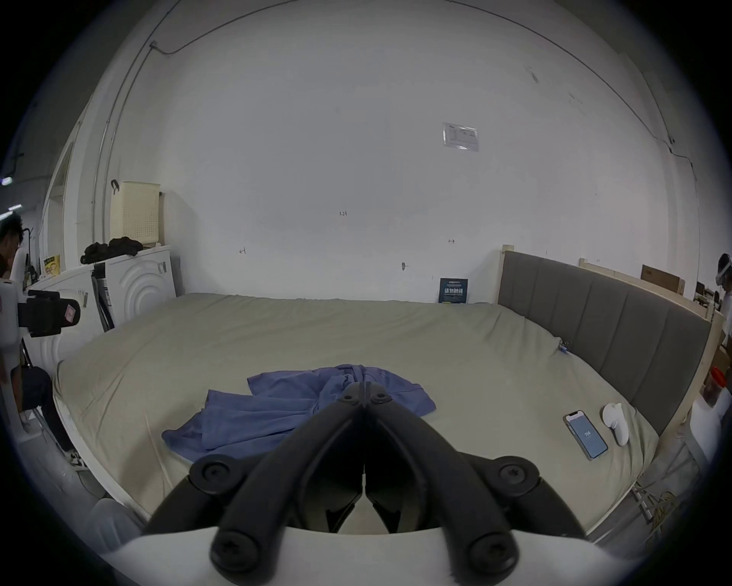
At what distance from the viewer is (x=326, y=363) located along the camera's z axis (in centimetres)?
57.0

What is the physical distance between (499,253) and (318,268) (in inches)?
42.80

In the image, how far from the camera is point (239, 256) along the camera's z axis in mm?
1207

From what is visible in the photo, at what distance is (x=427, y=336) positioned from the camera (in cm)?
73.3

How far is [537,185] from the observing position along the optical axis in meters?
0.99

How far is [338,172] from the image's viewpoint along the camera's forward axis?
106.1 centimetres

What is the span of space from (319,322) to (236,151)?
1.21 metres

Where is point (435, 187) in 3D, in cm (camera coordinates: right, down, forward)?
(38.2, -57.9, 106.1)

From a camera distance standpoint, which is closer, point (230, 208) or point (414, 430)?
point (414, 430)

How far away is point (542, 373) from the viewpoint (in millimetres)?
459

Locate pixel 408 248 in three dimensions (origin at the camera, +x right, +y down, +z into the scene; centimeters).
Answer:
(23.3, -24.7, 116.4)

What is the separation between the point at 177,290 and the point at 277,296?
0.95 m

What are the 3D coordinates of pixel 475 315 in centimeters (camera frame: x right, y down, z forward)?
(50.7, 10.2, 91.8)

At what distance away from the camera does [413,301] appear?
1.24 meters

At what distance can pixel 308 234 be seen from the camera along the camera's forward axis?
3.810 feet

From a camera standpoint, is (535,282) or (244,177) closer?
(535,282)

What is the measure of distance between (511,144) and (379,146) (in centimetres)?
84.3

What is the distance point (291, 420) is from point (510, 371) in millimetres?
574

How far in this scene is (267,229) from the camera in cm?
115.8

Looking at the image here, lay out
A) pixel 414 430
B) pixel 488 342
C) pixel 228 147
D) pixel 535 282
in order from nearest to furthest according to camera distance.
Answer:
pixel 414 430, pixel 488 342, pixel 535 282, pixel 228 147

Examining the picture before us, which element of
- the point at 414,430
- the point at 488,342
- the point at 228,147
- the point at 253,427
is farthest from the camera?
the point at 228,147

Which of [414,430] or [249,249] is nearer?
[414,430]

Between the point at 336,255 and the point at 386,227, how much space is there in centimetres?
31.8
